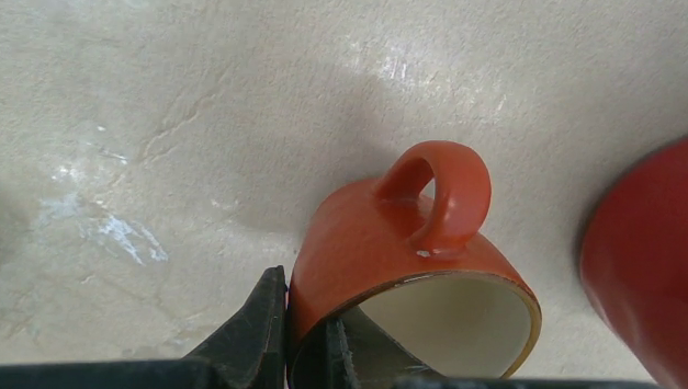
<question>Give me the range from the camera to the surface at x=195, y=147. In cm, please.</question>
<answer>Around 15 cm</answer>
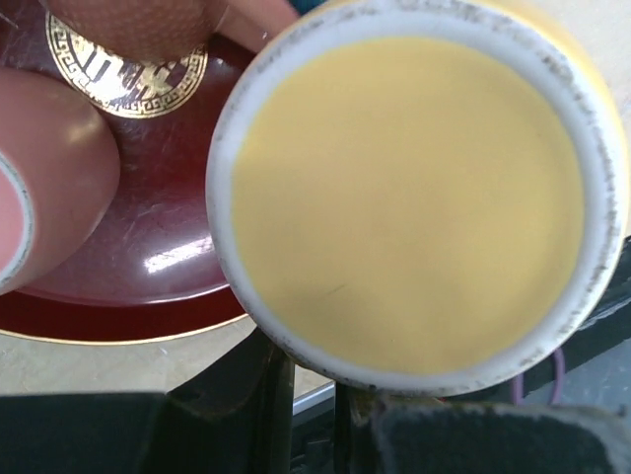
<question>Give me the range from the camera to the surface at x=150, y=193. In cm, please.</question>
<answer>Around 23 cm</answer>
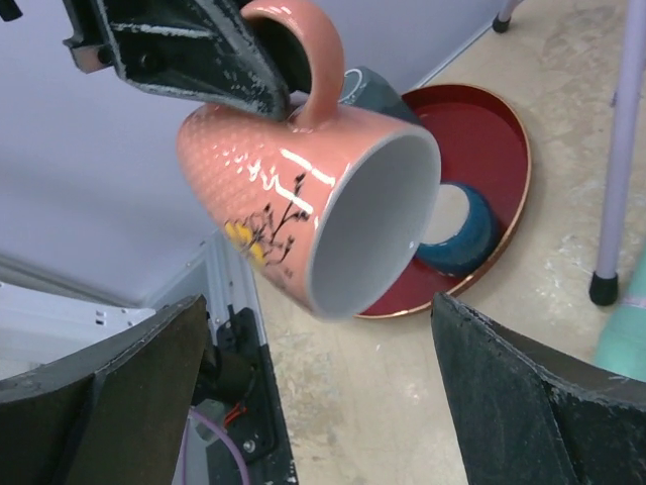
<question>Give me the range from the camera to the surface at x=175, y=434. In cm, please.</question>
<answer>Around 12 cm</answer>
